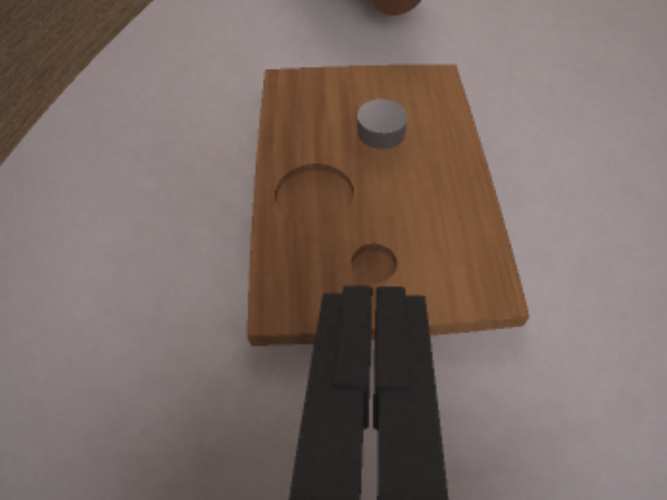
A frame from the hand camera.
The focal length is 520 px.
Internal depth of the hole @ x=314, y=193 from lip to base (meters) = 0.004
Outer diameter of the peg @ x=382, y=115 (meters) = 0.021
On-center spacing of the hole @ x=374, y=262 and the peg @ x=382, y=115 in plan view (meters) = 0.065
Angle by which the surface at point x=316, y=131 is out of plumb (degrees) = 90
